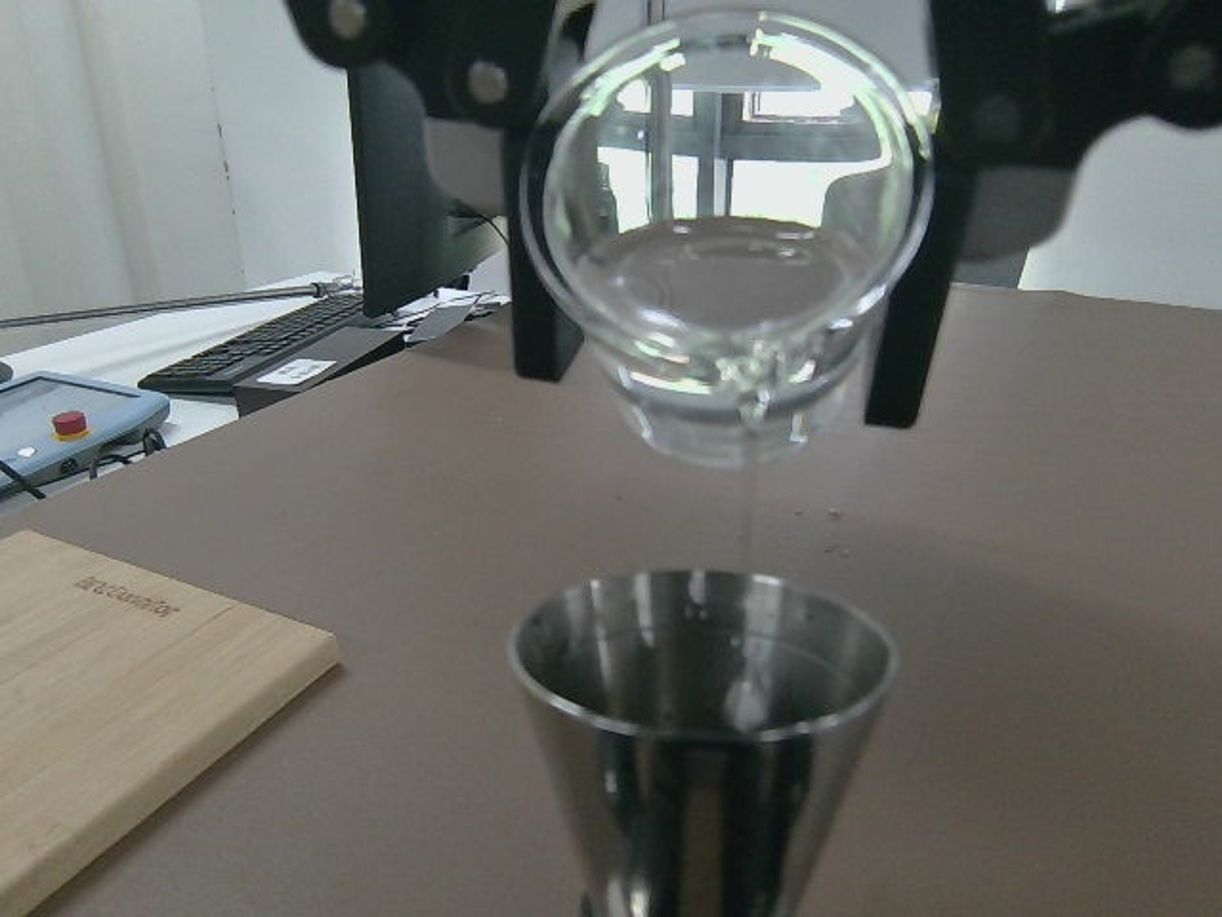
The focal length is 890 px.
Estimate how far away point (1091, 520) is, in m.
0.571
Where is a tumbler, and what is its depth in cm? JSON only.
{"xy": [726, 247], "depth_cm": 11.8}
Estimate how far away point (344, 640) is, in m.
0.452
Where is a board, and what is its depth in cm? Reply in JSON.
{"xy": [96, 671], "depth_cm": 40.2}
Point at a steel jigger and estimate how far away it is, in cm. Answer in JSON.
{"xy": [705, 709], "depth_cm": 12.4}
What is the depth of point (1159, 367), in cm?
85.6
